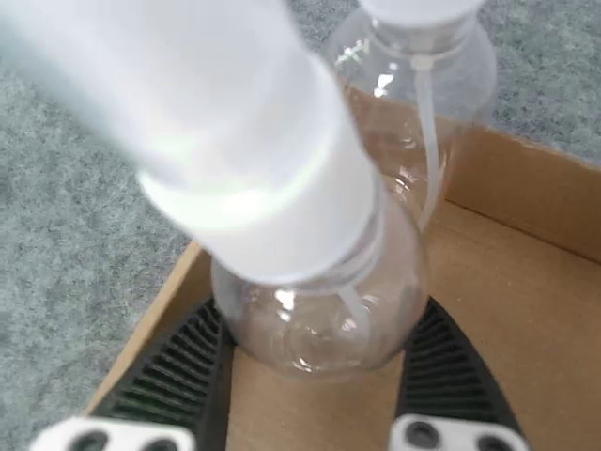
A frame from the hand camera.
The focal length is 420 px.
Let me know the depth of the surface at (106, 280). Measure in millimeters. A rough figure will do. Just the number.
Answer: 171
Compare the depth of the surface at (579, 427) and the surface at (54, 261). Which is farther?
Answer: surface at (54, 261)
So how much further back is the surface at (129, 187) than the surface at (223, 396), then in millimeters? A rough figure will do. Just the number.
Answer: 96
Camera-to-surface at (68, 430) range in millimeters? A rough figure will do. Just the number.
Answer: 68
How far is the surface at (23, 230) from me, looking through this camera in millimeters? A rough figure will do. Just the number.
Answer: 182
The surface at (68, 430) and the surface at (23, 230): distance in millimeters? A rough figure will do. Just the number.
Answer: 145
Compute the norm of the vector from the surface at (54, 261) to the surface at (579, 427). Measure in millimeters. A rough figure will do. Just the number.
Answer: 206
